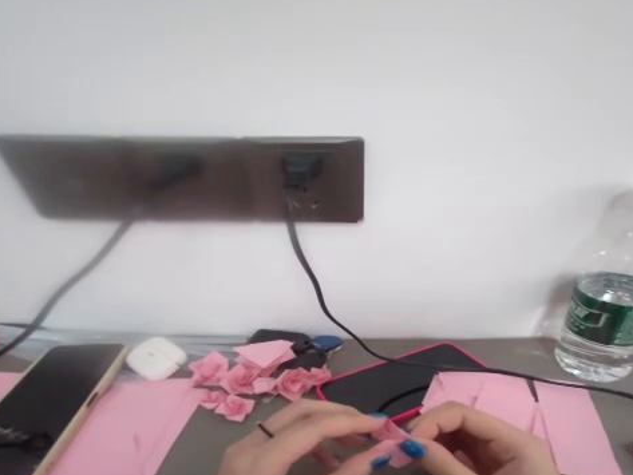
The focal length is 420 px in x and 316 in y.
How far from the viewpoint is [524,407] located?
0.309 metres

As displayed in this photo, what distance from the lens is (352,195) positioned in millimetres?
311

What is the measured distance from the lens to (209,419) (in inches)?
12.95

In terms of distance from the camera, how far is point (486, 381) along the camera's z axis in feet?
1.093

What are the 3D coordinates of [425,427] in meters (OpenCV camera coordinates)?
(0.065, 0.151, 0.234)

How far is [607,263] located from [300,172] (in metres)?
0.248

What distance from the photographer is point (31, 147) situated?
12.16 inches

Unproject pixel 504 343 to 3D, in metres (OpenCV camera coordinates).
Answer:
(0.190, 0.142, 0.396)

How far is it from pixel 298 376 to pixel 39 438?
7.87 inches

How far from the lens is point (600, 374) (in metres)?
0.343

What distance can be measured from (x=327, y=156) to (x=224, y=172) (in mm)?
75

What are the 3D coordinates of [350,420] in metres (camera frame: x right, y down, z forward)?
(0.020, 0.139, 0.227)

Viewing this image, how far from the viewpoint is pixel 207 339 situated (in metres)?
0.437

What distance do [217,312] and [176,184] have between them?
0.178 m

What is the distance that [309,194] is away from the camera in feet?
1.031

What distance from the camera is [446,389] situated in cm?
32.5

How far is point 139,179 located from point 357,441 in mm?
281
